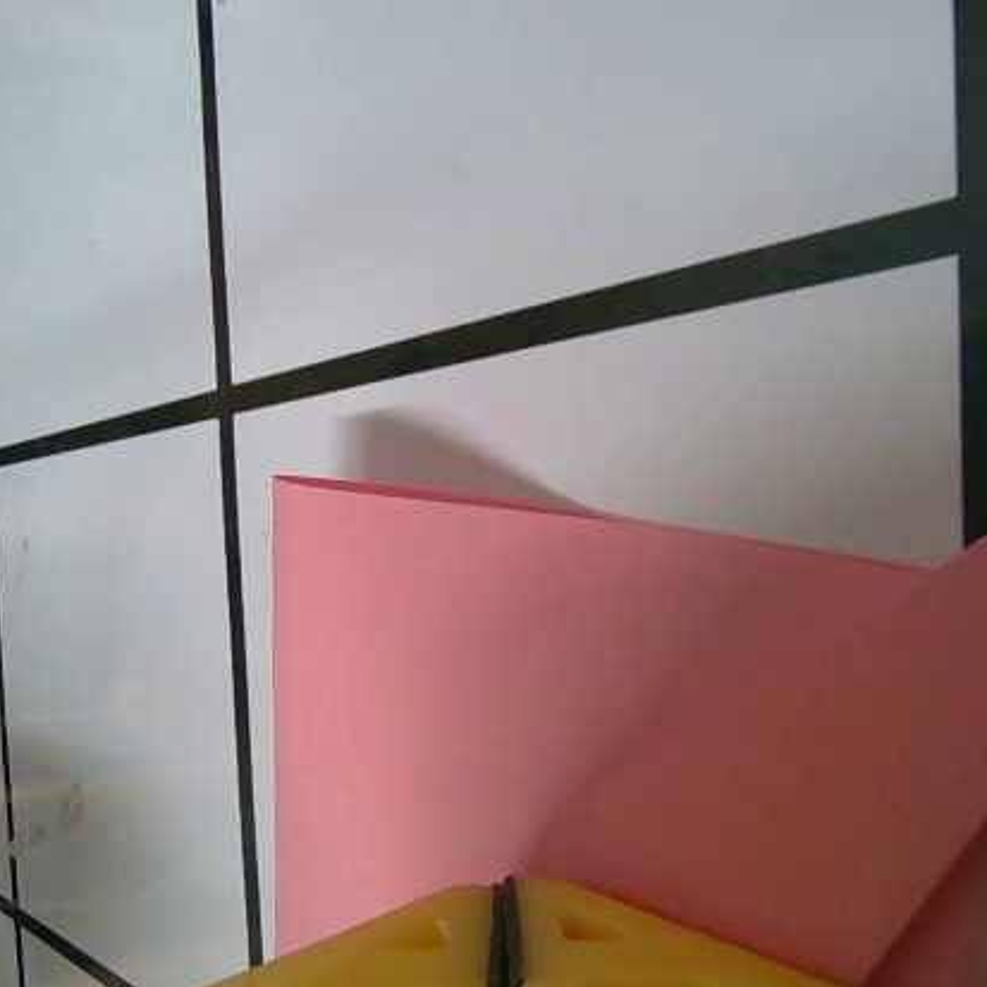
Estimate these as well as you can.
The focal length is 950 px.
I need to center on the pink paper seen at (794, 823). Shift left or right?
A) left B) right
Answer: B) right
